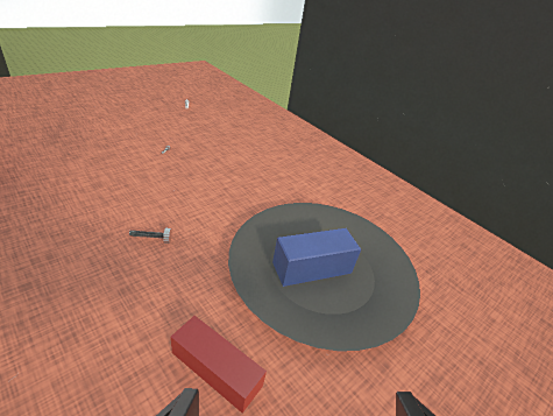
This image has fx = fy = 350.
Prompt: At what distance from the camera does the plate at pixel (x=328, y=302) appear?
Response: 0.297 m

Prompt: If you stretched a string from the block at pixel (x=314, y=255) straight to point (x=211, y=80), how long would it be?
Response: 0.505 m

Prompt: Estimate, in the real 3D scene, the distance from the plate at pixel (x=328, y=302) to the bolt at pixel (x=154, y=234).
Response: 0.169 m

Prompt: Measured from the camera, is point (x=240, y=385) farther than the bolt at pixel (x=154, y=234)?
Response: No

